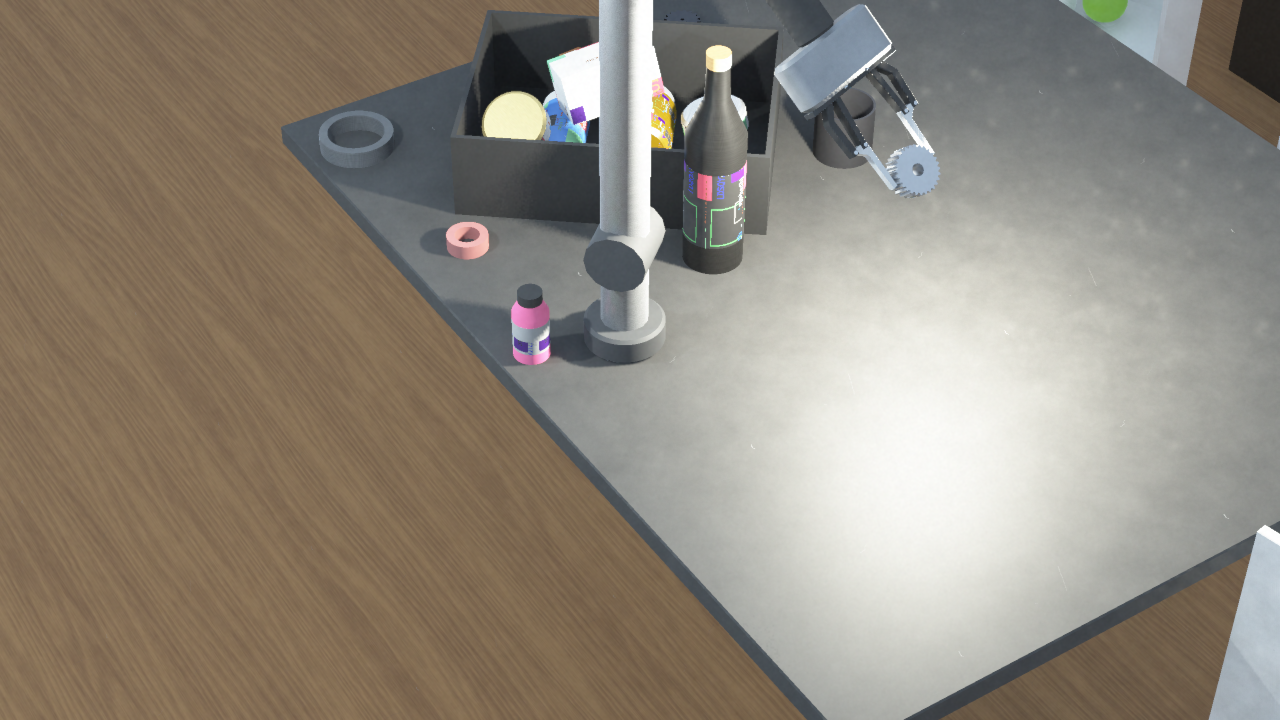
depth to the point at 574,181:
2.84 metres.
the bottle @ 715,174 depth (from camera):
2.71 metres.
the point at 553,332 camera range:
2.72 metres.
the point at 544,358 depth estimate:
2.68 metres.
